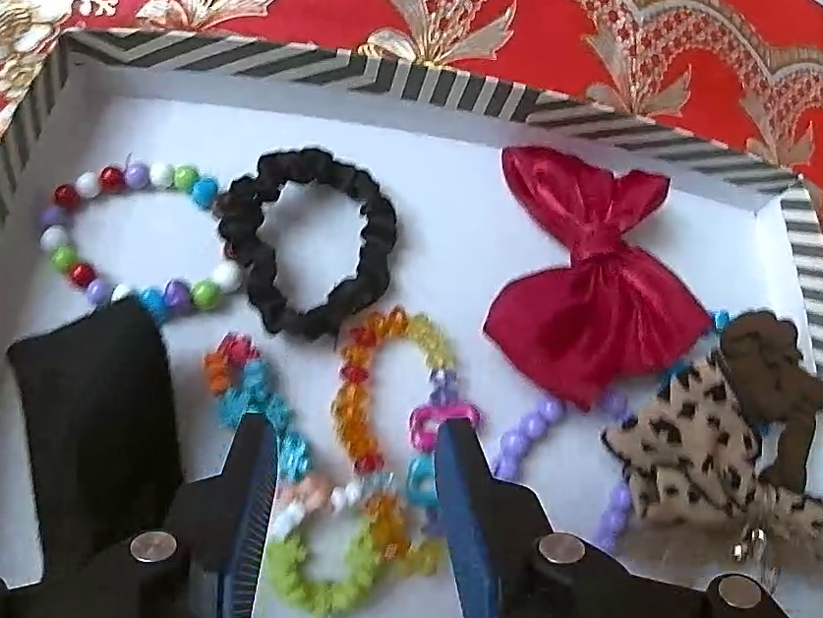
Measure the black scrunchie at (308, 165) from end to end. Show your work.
Actual size ~ 6.1 cm
Endpoints: (262, 155), (357, 313)
Size in pixels = sqrt((357 - 262)**2 + (313 - 155)**2) = 184 px
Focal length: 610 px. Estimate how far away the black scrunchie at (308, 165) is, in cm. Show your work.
Distance from the camera = focal length * actual size / size in pixels = 610 * 6.1 / 184 = 20.2 cm
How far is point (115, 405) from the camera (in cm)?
14.2
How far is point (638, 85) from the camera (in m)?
0.273
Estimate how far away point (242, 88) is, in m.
0.220
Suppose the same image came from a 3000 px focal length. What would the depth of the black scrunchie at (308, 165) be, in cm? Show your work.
Distance from the camera = focal length * actual size / size in pixels = 3000 * 6.1 / 184 = 99.5 cm
